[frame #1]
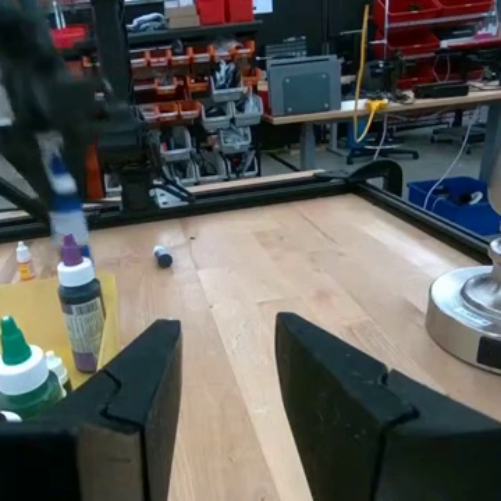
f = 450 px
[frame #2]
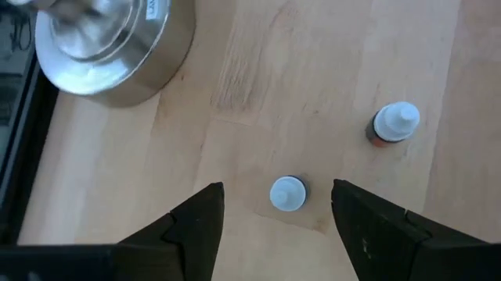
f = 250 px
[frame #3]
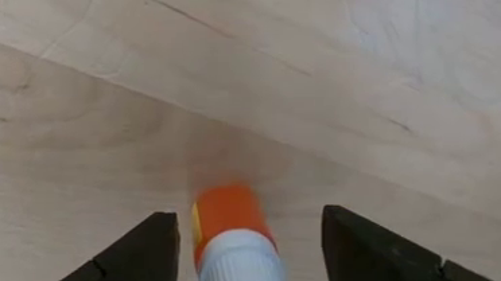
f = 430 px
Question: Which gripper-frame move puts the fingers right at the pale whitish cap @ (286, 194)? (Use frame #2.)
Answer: Right by 0.6 centimetres, down by 1.1 centimetres and forward by 1.2 centimetres.

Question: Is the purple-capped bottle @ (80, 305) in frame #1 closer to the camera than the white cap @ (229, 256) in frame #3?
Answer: No.

